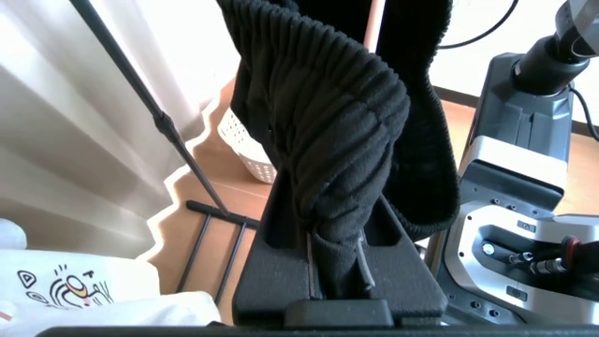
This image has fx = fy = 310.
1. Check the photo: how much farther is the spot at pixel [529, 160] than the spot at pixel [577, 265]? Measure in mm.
119 millimetres farther.
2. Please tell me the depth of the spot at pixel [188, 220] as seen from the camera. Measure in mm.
The spot at pixel [188, 220] sits about 1357 millimetres away.
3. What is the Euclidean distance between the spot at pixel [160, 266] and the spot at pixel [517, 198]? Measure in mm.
Somewhere around 1273 millimetres.
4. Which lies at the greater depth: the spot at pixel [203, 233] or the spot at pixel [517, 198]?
It would be the spot at pixel [203, 233].
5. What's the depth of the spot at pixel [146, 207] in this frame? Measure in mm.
Approximately 1188 millimetres.
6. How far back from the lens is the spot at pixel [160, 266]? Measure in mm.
1273 millimetres.
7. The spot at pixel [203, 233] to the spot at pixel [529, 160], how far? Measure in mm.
It's about 1187 millimetres.
